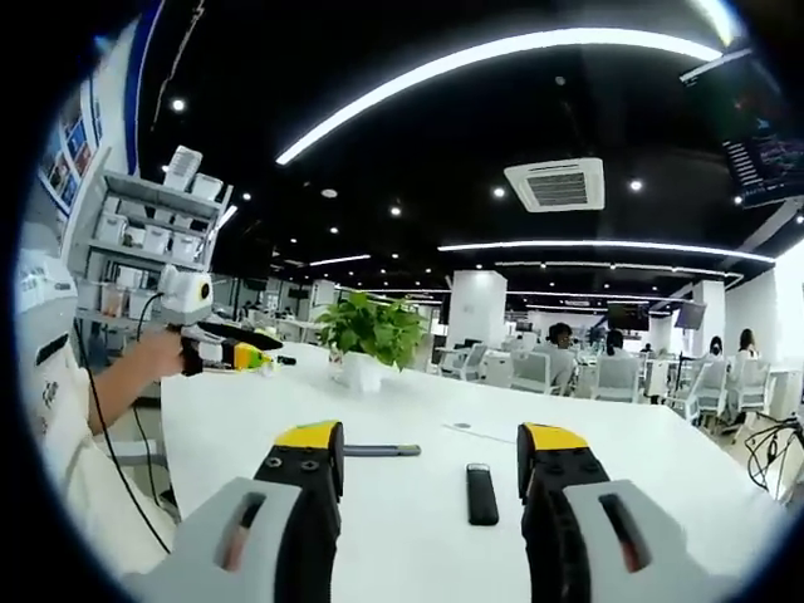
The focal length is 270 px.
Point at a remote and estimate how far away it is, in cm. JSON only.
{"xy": [481, 494], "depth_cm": 28.5}
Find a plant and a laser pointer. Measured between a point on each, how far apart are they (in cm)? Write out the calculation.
Plant: at (367, 334), depth ≈ 81.0 cm
Laser pointer: at (380, 450), depth ≈ 40.1 cm
Offset in the image plane ≈ 19.0 cm
Depth offset = 81.0 - 40.1 = 40.9 cm
Distance = sqrt(offset in the image plane^2 + depth offset^2) = sqrt(19.0^2 + 40.9^2) = 45.1 cm
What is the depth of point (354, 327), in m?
0.82
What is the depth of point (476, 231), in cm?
440.4
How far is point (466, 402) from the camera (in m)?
0.84
